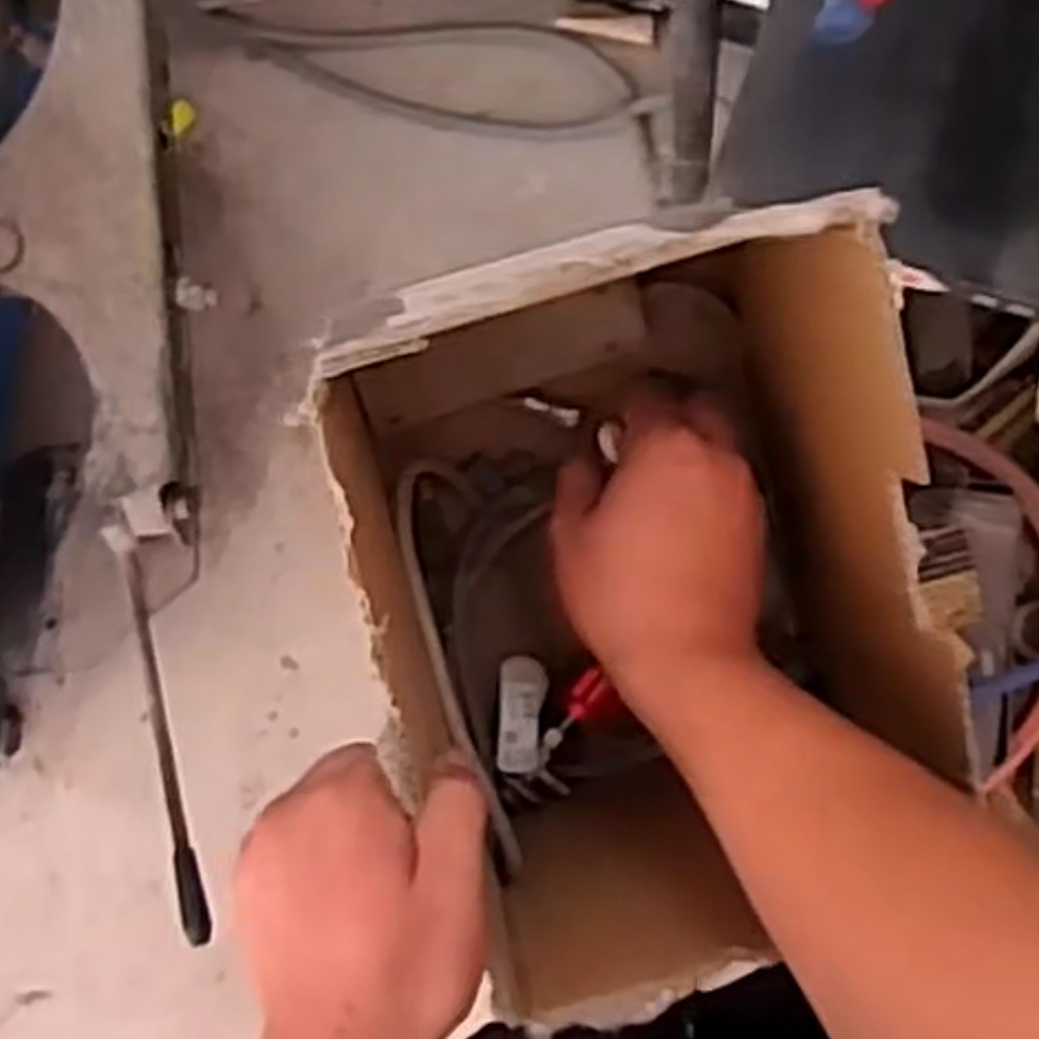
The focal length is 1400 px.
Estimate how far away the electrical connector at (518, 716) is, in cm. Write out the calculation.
Edges: (525, 655), (518, 778)
Real size: about 5.8 cm
Apparent size = sqrt((525 - 518)^2 + (778 - 655)^2) = 123 px
Depth = focal length * real size / apparent size = 1400 * 5.8 / 123 = 66.0 cm
